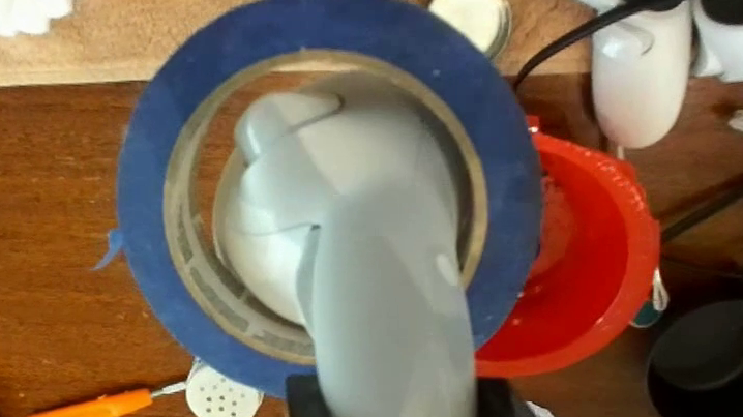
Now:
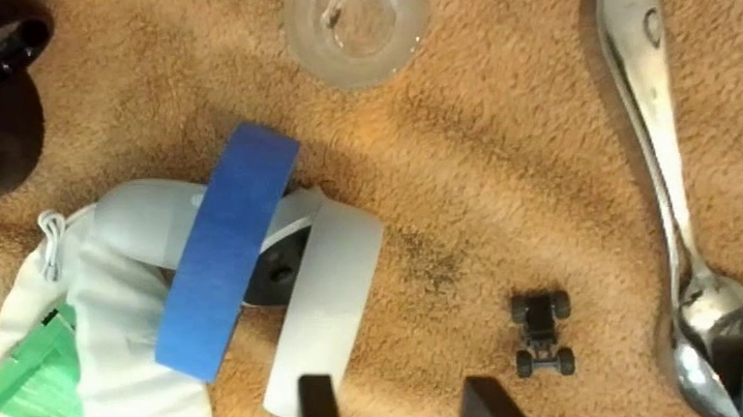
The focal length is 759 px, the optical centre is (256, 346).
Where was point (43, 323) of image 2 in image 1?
out of view
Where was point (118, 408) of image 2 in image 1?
out of view
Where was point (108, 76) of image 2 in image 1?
out of view
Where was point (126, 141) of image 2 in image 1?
out of view
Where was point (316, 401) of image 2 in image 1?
on the gripper
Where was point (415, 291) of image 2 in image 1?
out of view
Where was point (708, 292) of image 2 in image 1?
out of view
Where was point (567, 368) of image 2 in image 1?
out of view
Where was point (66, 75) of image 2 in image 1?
out of view
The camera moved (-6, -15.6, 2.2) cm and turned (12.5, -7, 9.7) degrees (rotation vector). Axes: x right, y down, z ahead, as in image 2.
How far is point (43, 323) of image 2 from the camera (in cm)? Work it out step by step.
Same point in image 1: out of view, so can't triangulate
Depth by eye ≈ 37.1 cm
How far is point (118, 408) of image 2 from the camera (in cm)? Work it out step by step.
Same point in image 1: out of view, so can't triangulate
Depth by eye ≈ 36.3 cm
